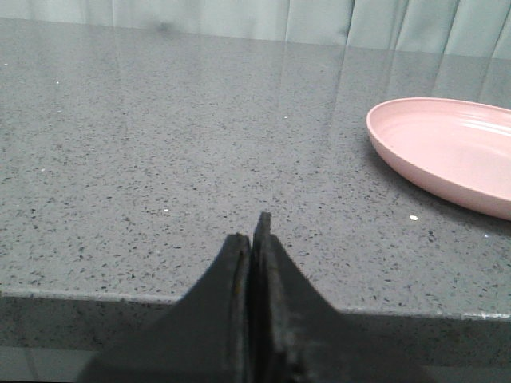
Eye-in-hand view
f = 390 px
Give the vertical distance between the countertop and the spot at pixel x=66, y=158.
Its height is 0 mm.
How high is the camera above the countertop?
It's 145 mm up.
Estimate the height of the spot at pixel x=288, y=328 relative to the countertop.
It's 89 mm up.
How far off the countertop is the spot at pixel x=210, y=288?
It's 82 mm up.
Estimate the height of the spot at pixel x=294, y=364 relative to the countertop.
It's 92 mm up.
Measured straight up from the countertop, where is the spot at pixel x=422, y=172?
It's 24 mm up.
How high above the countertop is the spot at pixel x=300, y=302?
Its height is 85 mm.
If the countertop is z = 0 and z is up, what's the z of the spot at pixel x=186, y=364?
Its height is 93 mm.
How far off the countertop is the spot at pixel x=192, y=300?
It's 84 mm up.
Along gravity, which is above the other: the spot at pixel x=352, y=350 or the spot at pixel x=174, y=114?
It's the spot at pixel x=352, y=350.
